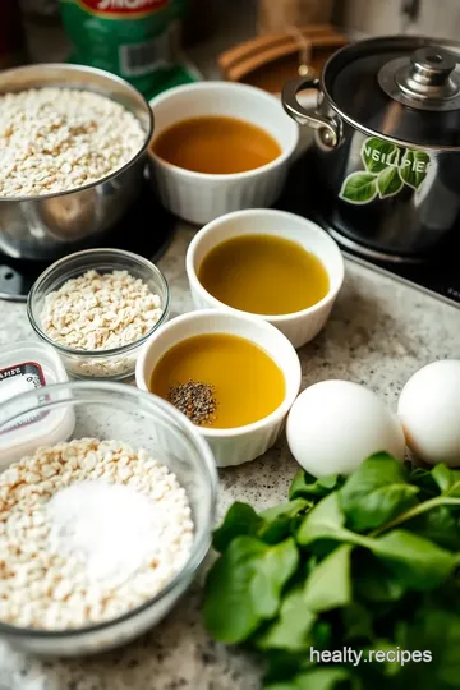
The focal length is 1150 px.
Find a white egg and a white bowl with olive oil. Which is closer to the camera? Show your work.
White egg: pixel (341, 428), depth ≈ 55.4 cm
White bowl with olive oil: pixel (229, 376), depth ≈ 61.1 cm
Compare the depths: 55.4 < 61.1
Closer to the camera: white egg
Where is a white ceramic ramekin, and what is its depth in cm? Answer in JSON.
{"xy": [258, 335], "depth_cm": 61.6}
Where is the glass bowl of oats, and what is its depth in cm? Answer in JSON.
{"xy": [99, 311], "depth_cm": 63.4}
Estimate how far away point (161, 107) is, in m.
0.714
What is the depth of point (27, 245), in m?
0.654
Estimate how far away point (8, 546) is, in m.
0.546
